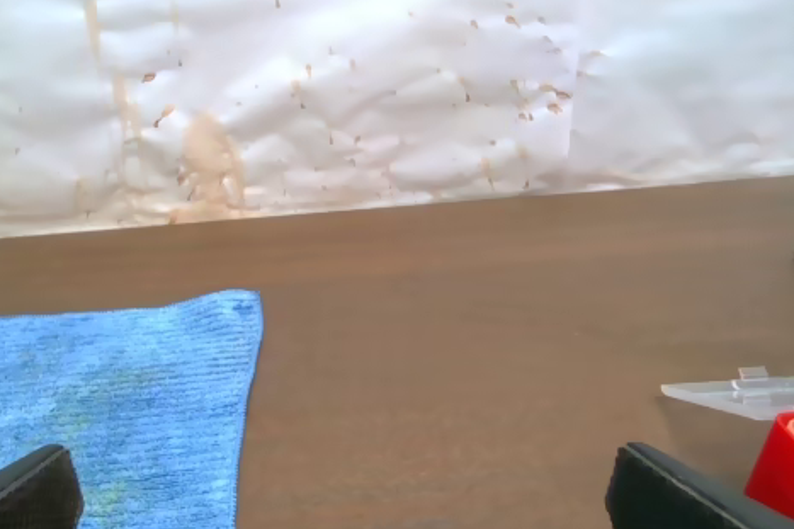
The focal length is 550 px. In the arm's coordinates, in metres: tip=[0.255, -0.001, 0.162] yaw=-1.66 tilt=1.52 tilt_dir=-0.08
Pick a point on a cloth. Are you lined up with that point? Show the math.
Cloth: pixel (121, 385)
Spot straight below the gripper: below the image
Offset right in the image: about -0.169 m
Offset up in the image: about 0.214 m
Image right, in the arm's axes = (cos(yaw), sin(yaw)) = (cos(-1.66), sin(-1.66)) = (-0.089, -0.996)
Image up, in the arm's axes = (-sin(yaw), cos(yaw)) = (0.996, -0.089)
Move = offset right * image right + offset up * image up = -0.169 * (-0.089, -0.996) + 0.214 * (0.996, -0.089) = (0.228, 0.149) m
Target = tip + move = (0.255, -0.001) + (0.228, 0.149) = (0.483, 0.148) m
Distance to move = sqrt(0.228^2 + 0.149^2) = 0.272 m
Lined up (within 0.02 m)? 0.272 >= 0.02, so no
